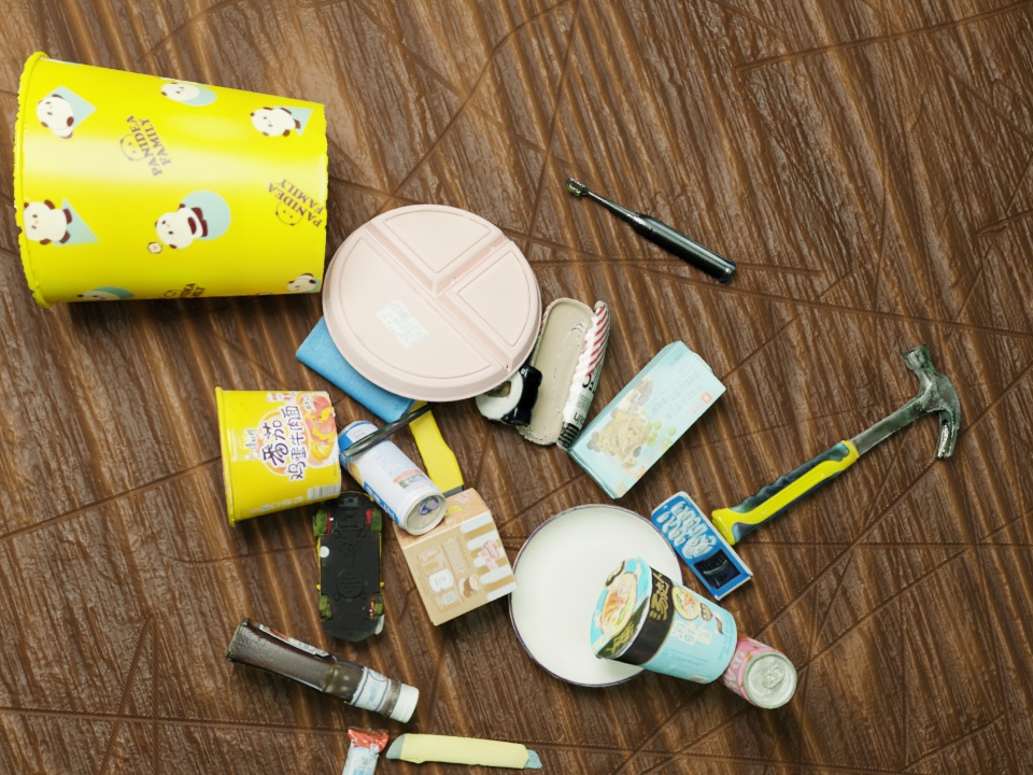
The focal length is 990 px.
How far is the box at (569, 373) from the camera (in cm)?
106.0
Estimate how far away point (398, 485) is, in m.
0.96
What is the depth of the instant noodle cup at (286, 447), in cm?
97.9
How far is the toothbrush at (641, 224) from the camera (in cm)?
110.0
